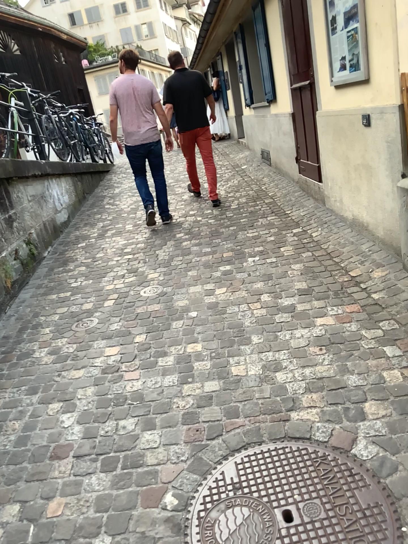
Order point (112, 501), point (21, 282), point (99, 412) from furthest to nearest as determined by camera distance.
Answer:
point (21, 282), point (99, 412), point (112, 501)

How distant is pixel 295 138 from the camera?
498cm

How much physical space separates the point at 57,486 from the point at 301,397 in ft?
3.74

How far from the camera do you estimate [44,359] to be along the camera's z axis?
286 centimetres

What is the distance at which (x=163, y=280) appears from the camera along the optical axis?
3.70 meters

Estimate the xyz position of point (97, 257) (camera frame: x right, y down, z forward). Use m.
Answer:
(-1.06, -0.13, 4.48)

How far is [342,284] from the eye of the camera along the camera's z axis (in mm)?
3084

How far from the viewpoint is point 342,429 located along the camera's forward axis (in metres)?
1.91

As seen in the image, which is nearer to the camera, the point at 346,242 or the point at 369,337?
the point at 369,337

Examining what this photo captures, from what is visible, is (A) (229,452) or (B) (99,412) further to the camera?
(B) (99,412)

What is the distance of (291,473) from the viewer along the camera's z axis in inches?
68.7

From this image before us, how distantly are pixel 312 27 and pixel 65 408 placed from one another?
3706 mm

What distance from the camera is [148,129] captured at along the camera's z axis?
15.8 feet

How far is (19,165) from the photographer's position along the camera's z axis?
14.8ft

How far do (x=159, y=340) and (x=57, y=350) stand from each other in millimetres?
681

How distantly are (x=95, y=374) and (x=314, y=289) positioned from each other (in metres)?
1.54

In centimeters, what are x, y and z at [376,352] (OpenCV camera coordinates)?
(89, 43, 235)

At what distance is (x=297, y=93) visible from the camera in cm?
472

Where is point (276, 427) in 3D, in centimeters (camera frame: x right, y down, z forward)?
(31, 69, 199)

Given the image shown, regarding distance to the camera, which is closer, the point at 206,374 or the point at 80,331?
the point at 206,374

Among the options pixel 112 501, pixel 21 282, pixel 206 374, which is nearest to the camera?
pixel 112 501

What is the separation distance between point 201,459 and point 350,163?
266 centimetres

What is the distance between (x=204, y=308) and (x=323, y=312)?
804mm
